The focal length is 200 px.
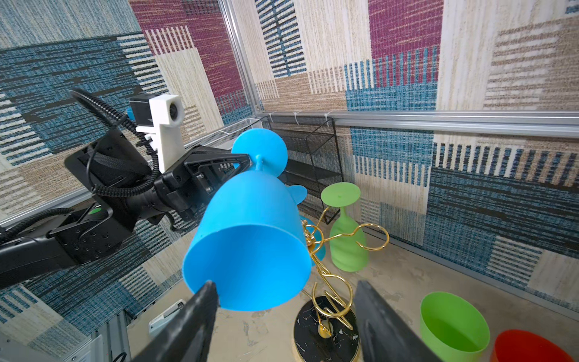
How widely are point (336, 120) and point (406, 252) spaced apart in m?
0.421

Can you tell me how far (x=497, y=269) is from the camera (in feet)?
1.640

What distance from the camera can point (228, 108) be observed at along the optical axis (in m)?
0.809

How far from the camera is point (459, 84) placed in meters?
0.391

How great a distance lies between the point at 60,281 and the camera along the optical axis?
575 mm

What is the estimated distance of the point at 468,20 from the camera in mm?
343

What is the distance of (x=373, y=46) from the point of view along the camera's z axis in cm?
46.0

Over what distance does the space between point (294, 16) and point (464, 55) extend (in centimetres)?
41.2

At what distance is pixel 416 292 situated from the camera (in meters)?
0.512

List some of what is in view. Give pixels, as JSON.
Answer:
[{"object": "green glass", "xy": [346, 238]}, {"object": "bowl", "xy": [251, 244]}]

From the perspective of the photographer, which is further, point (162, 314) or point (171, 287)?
point (171, 287)

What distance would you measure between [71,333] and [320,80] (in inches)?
40.60

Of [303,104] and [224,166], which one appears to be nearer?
[224,166]

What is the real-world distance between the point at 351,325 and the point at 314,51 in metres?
0.660

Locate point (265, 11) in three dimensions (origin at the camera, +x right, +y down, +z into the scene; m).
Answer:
(-0.064, -0.476, 0.621)

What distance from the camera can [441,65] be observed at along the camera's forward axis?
395 mm

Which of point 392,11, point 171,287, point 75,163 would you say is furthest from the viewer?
point 171,287

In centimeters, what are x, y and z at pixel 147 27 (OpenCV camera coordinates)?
(-40.6, -41.4, 59.7)
